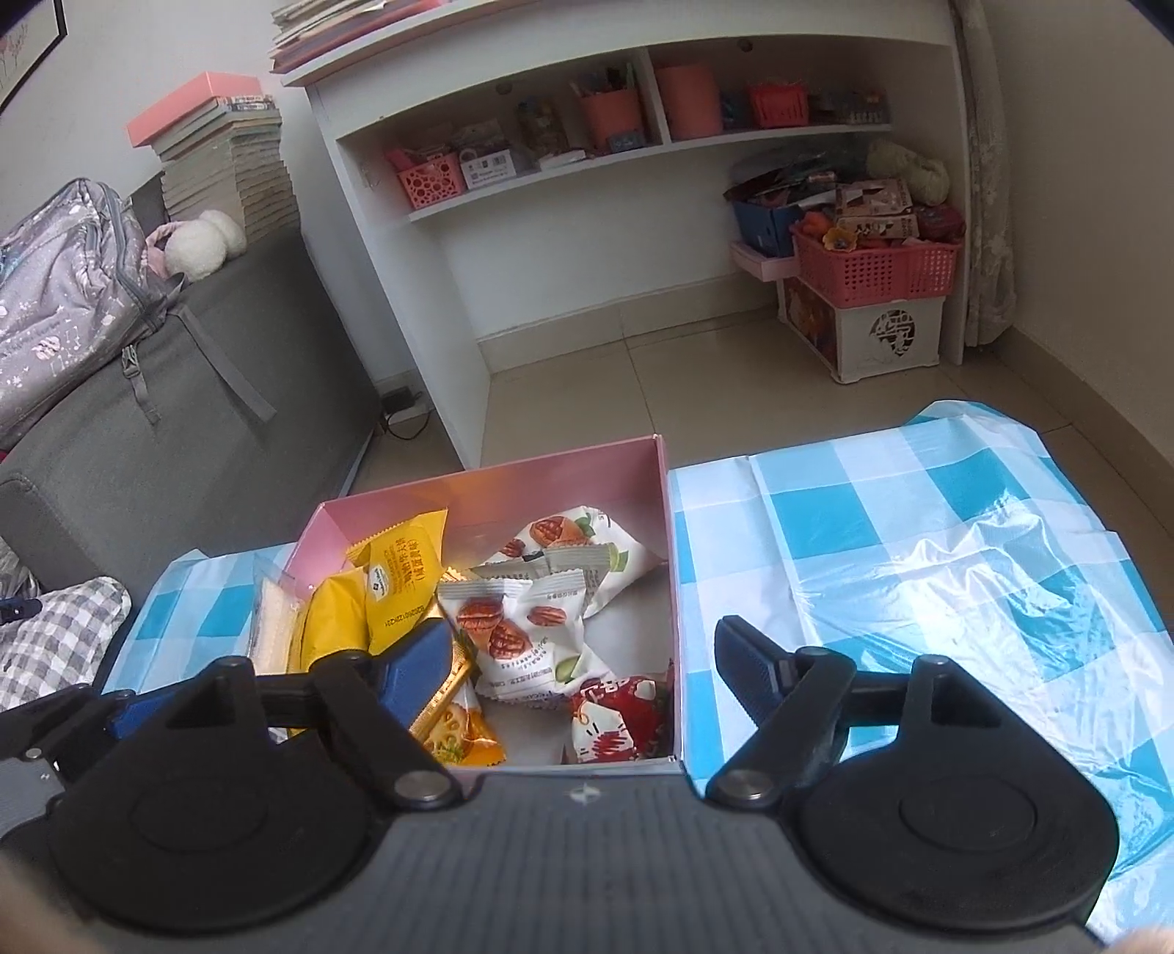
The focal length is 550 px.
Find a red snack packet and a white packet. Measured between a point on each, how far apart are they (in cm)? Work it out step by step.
Red snack packet: pixel (617, 717), depth ≈ 20.8 cm
White packet: pixel (523, 627), depth ≈ 22.6 cm
Difference in the image plane ≈ 5.1 cm
Depth difference = 22.6 - 20.8 = 1.8 cm
Total distance = √(difference in the image plane² + depth difference²) = √(5.1² + 1.8²) = 5.4 cm
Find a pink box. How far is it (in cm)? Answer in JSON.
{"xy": [621, 478], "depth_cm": 33.8}
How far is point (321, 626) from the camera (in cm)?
27.0
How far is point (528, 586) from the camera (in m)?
0.239
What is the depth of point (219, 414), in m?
0.643
